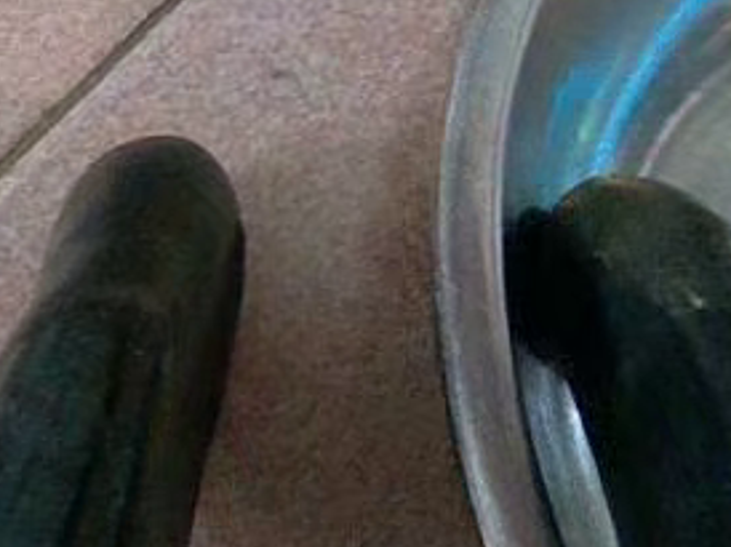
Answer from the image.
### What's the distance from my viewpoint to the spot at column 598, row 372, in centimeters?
8.4 centimeters.

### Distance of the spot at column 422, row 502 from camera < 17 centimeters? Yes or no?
Yes.

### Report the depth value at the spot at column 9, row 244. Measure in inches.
4.4 inches.

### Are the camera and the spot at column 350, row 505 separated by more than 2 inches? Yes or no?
Yes.

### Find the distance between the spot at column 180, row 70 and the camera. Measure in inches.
4.9 inches.

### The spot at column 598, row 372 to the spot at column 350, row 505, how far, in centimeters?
3.2 centimeters.

